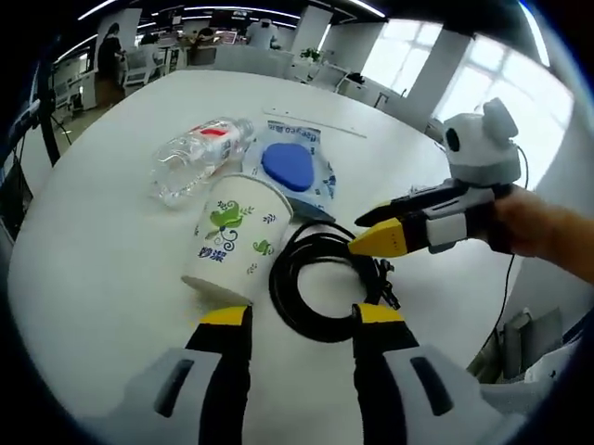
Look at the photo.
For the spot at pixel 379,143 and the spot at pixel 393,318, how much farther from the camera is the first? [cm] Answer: 42.2
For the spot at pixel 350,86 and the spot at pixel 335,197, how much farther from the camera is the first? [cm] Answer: 238.0
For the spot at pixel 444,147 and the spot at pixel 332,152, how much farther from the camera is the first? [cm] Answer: 91.5
